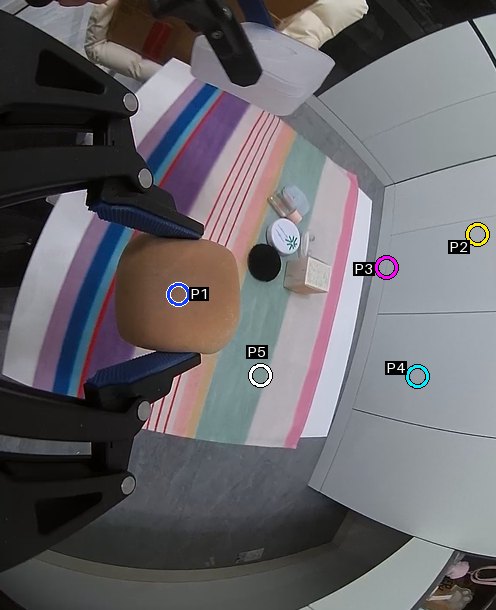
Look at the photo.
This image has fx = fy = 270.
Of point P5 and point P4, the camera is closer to point P5.
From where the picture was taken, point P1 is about 0.107 m away.
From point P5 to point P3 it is 1.128 m.
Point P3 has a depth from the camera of 1.222 m.
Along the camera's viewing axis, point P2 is 0.814 m out.
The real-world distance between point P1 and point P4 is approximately 1.077 m.
